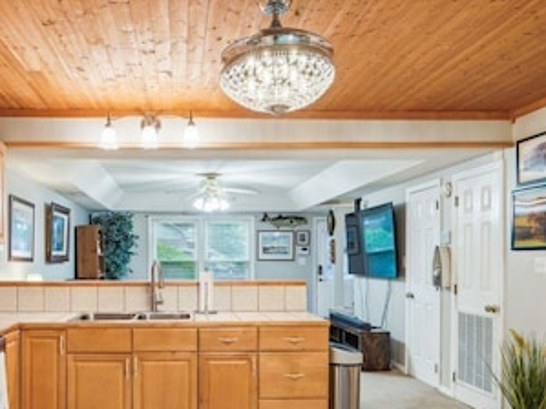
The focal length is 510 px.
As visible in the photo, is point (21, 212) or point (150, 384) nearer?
point (150, 384)

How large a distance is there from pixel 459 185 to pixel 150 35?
11.0 ft

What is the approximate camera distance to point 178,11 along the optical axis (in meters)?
2.30

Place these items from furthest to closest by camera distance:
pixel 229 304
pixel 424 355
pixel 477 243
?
pixel 424 355 > pixel 477 243 > pixel 229 304

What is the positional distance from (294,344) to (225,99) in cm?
170

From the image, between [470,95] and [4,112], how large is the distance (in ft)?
10.7

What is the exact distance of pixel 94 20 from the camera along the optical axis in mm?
2320

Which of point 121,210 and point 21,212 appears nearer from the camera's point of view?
point 21,212

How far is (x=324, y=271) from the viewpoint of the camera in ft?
29.4

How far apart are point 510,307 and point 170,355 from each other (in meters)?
2.59

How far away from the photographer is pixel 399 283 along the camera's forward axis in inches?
243

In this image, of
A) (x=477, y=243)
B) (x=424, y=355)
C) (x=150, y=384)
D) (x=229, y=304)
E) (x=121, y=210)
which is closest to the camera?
(x=150, y=384)

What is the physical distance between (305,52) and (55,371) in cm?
230

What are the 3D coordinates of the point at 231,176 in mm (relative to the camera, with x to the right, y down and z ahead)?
(-601, -361, 6908)

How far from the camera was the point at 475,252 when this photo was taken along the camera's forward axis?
4.65 m

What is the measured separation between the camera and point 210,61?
9.48 ft

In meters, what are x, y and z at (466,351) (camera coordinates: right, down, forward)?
(1.65, 1.31, 4.74)

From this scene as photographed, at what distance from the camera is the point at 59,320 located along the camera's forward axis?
303 centimetres

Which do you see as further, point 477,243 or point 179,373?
point 477,243

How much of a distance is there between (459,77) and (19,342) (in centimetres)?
311

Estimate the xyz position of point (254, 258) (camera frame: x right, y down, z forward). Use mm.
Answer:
(-373, 970, 9096)

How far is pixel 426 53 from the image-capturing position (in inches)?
117

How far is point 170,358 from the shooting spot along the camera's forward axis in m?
3.05
